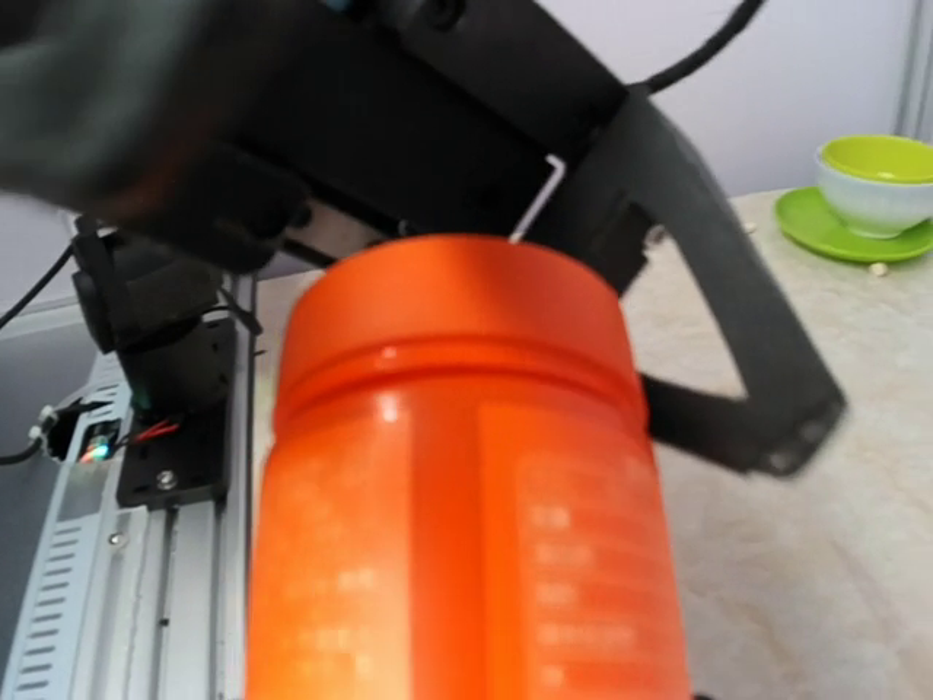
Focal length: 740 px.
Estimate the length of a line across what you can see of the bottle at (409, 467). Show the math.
Real size ≈ 4.4 cm
Endpoints: (267, 467), (655, 467)
Size in pixels = 655 − 267 = 388 px
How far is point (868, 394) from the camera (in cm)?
44.7
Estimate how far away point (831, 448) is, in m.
0.41
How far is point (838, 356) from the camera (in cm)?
48.3
